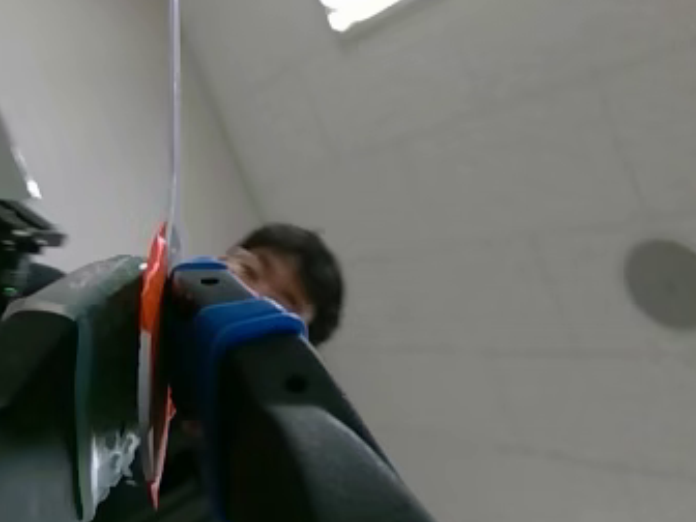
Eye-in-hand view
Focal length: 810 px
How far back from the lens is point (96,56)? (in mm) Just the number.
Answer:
2344
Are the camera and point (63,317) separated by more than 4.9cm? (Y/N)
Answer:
Y.
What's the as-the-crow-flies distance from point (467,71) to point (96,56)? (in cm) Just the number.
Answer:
121.7
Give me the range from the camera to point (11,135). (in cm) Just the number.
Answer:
224.9
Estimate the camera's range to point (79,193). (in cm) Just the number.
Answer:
234.3
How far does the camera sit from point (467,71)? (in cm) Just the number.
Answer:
166.3
